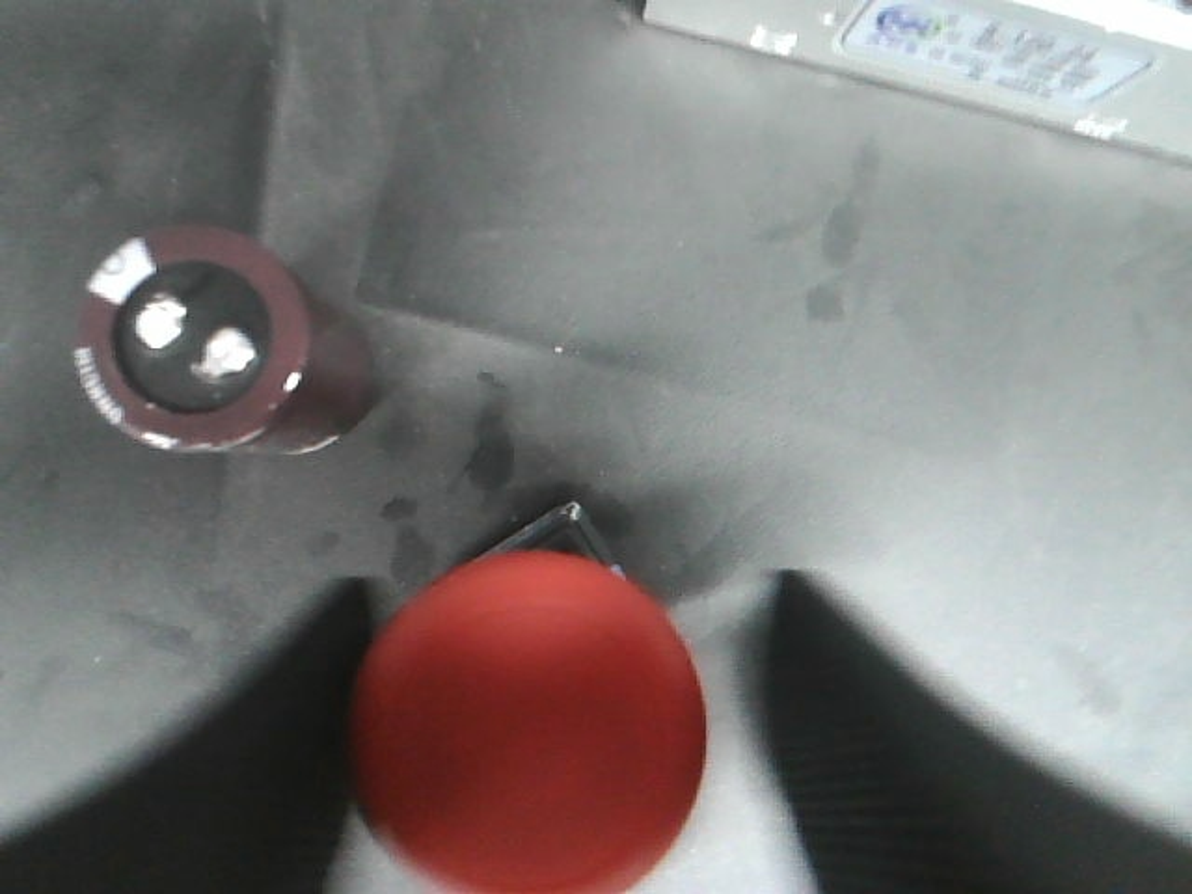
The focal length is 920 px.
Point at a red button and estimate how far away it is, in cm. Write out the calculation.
Location: (531, 727)
Edges: (352, 722), (704, 722)
Size in the image = 704 − 352 = 352 px
True size ≈ 3.7 cm
Distance = focal length × true size ÷ size in the image = 920 × 3.7 ÷ 352 = 9.7 cm
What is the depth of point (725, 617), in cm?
18.1
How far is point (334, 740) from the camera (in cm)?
9.0
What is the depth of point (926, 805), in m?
0.07
